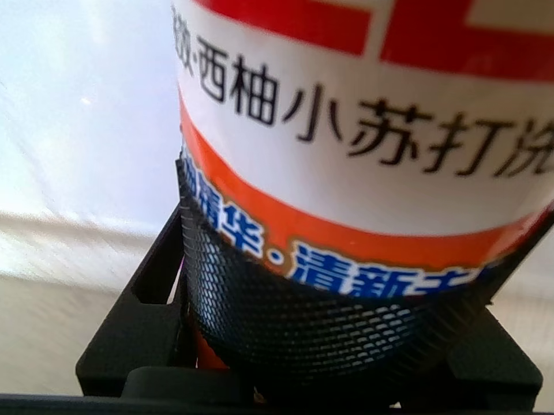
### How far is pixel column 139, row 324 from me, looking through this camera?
7.9 cm

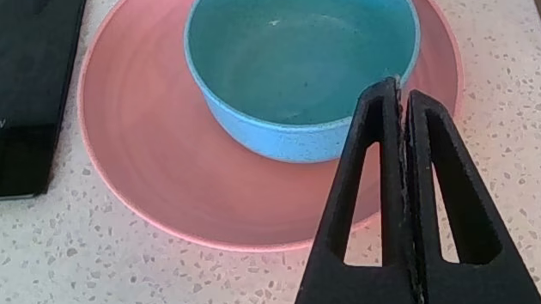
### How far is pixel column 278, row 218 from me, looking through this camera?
27.2 cm

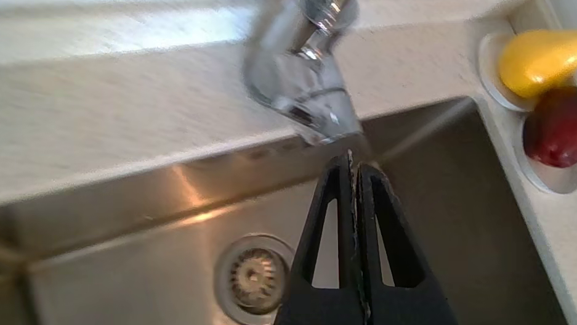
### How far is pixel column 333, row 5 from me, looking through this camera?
25.6 cm

